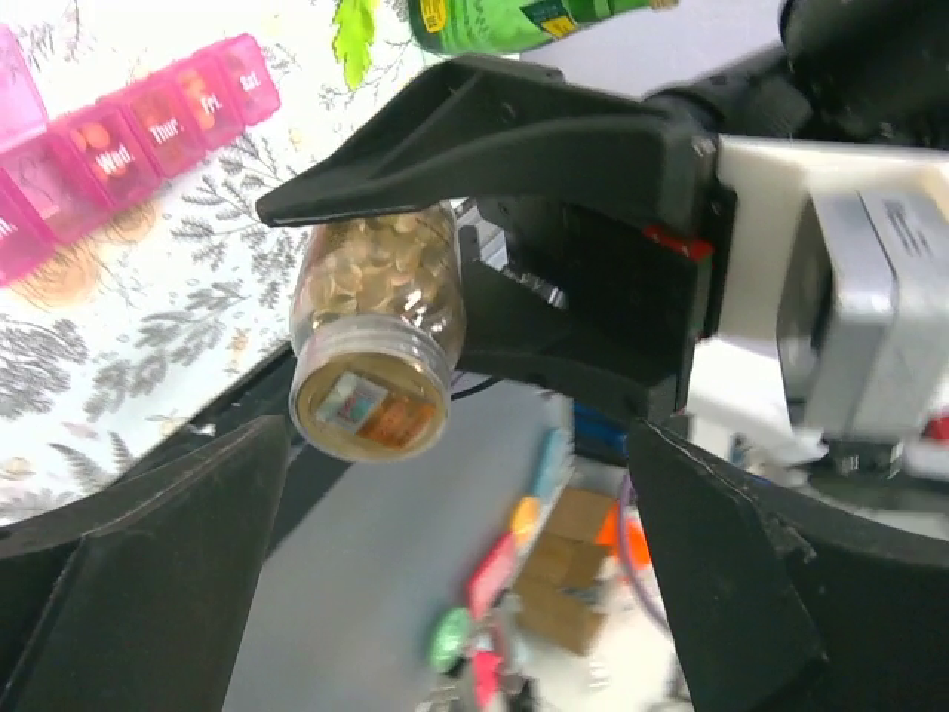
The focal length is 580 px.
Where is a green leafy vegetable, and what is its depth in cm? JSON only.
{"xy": [361, 63], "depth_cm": 39.2}
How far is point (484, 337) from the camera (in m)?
0.199
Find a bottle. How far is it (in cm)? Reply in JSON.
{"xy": [377, 312], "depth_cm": 14.7}
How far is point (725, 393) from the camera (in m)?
0.404
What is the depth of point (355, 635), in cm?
52.4
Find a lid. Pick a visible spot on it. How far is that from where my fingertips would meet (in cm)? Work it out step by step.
Where the fingertips would meet: at (457, 431), depth ≈ 14.9 cm
Lid: at (107, 144), depth ≈ 24.1 cm
Ahead = object depth − fingertip depth = 24.1 − 14.9 = 9.2 cm
Right of the fingertips ≈ -14.8 cm
Down from the fingertips ≈ -10.9 cm
Straight-line distance = √(ahead² + right² + down²) = √(9.2² + (-14.8)² + (-10.9)²) = 20.6 cm
